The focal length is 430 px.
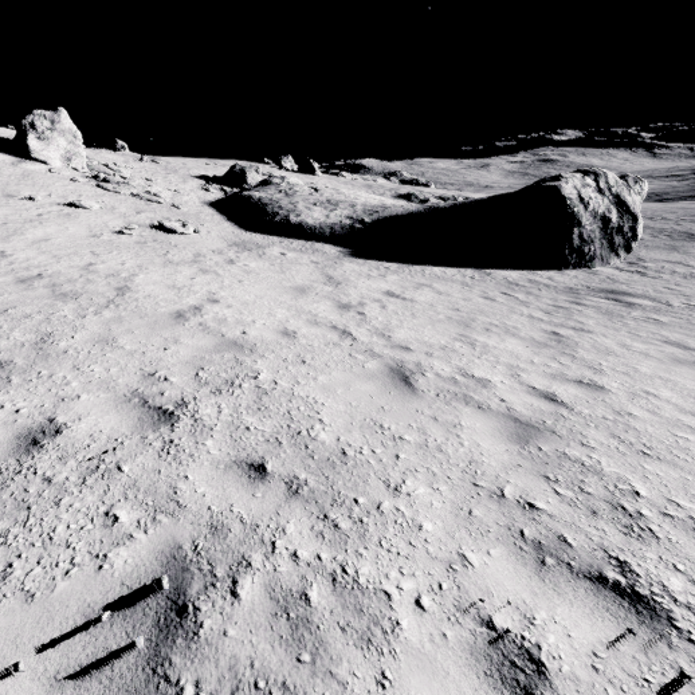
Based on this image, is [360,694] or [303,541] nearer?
[360,694]

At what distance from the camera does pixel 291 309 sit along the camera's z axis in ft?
29.7

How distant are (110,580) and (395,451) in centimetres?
252

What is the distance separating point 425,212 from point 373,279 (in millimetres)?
11346

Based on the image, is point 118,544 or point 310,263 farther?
point 310,263

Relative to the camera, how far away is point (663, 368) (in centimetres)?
761

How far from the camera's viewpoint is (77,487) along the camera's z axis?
330 centimetres

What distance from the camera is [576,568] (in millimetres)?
3075

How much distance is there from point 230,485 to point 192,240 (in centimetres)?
1490

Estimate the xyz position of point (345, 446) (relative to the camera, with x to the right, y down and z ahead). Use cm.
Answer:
(-3, 96, 421)

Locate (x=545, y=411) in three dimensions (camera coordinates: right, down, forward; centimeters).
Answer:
(244, 78, 543)

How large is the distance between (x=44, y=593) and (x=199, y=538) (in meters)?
0.89

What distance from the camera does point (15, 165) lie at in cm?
2100

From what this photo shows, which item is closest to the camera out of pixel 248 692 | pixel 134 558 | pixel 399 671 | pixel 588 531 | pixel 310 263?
pixel 248 692

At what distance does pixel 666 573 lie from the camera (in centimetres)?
311

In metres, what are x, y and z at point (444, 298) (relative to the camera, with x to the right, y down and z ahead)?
(2.77, -1.42, 12.41)

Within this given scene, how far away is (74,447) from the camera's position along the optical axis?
3759mm

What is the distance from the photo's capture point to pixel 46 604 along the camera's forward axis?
2.41m

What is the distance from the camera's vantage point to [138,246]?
13.8m

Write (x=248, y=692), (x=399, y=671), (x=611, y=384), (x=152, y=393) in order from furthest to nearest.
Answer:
(x=611, y=384) > (x=152, y=393) > (x=399, y=671) > (x=248, y=692)

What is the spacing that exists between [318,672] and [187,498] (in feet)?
5.30

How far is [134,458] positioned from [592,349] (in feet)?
26.8
